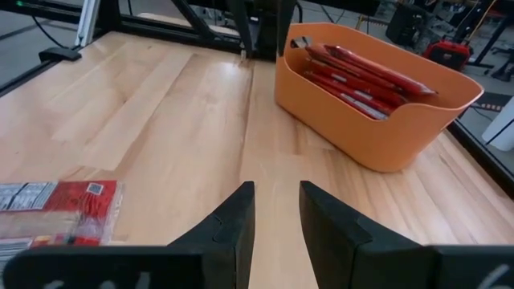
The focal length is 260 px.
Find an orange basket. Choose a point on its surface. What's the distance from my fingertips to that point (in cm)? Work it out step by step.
Where the fingertips would meet: at (280, 189), depth ~ 10.9 cm
Orange basket: at (384, 144), depth ~ 32.3 cm
Ahead = object depth - fingertip depth = 32.3 - 10.9 = 21.4 cm
Right of the fingertips ~ 15.0 cm
Down from the fingertips ~ -2.0 cm
Distance = sqrt(ahead**2 + right**2 + down**2) = sqrt(21.4**2 + 15.0**2 + (-2.0)**2) = 26.2 cm
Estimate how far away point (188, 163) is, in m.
0.315
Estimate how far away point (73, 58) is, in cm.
45.1
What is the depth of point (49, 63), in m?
0.432
